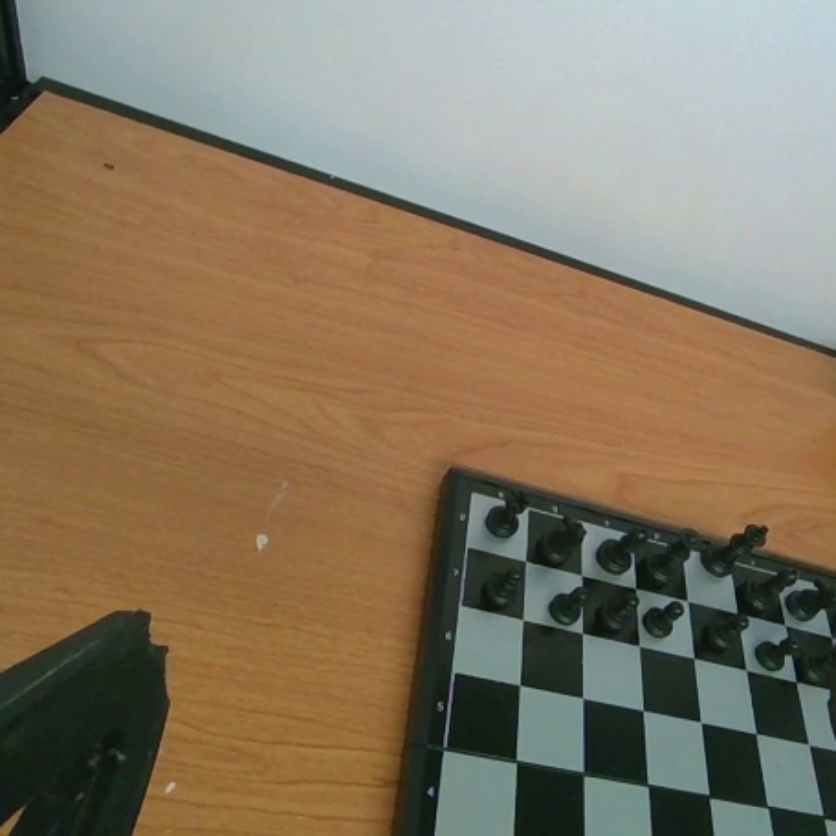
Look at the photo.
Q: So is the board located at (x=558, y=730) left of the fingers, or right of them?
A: right
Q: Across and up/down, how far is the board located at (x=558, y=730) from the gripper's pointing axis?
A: right by 2.8 cm, down by 19.6 cm
